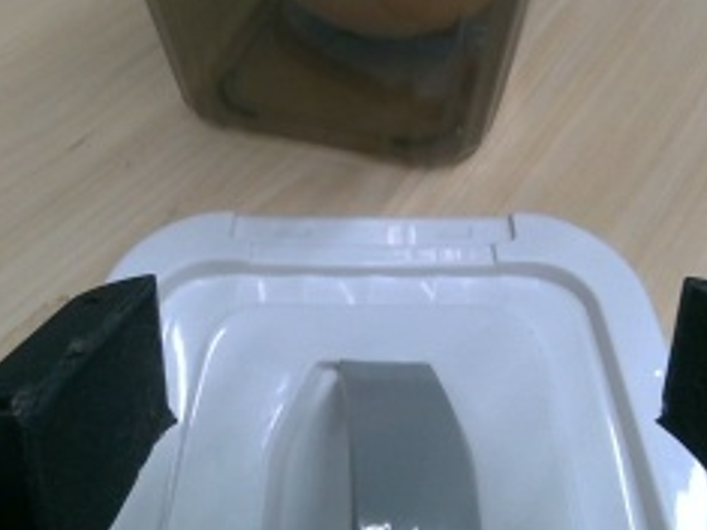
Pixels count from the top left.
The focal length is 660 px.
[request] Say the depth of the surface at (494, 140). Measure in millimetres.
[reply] Roughly 261mm from the viewpoint.
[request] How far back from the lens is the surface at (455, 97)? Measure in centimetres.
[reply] It's about 21.9cm away.
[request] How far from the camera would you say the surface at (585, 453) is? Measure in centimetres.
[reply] Its depth is about 16.5cm.
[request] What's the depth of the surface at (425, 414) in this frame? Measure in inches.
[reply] The camera is 5.6in from the surface at (425, 414).
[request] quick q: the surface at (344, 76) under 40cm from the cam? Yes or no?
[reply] Yes.
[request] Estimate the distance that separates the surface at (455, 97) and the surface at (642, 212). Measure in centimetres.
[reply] ~8.1cm
